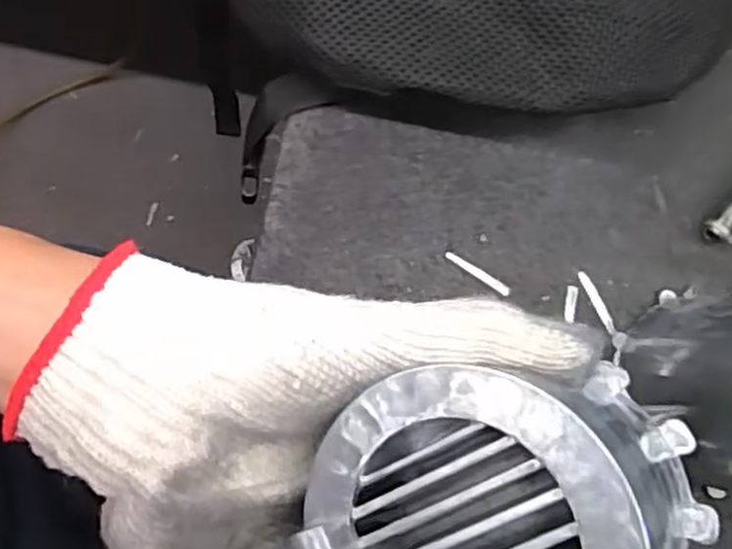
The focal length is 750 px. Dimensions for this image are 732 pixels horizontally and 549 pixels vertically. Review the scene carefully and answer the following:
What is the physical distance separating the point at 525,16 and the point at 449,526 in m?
0.24

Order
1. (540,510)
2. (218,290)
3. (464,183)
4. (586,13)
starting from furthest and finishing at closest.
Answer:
(464,183) > (586,13) > (218,290) > (540,510)

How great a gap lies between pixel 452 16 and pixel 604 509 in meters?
0.24

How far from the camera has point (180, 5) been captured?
1.22 metres

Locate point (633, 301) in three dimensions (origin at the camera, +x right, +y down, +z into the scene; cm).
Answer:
(13.3, 1.3, 40.9)

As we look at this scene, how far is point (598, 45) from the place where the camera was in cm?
36.1

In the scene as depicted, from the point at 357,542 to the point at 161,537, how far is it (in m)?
0.05

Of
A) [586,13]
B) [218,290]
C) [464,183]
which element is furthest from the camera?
[464,183]

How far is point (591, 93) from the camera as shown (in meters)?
0.36

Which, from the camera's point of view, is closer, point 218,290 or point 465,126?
point 218,290

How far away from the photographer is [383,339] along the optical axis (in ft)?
0.73

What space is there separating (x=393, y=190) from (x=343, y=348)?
0.19 metres

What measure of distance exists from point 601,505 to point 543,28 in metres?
0.24

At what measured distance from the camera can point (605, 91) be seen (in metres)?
0.36

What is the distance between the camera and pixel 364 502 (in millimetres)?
215

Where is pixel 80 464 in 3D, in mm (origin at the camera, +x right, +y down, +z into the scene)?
(-82, 55, 209)

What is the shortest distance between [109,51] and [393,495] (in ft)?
4.03

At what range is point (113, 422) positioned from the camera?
20.3cm

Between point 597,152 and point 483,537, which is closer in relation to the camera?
point 483,537

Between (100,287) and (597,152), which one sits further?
(597,152)

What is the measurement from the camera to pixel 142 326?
0.21 metres

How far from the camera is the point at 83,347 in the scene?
208mm

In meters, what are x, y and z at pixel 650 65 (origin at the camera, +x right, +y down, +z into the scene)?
(0.130, -0.098, 0.368)
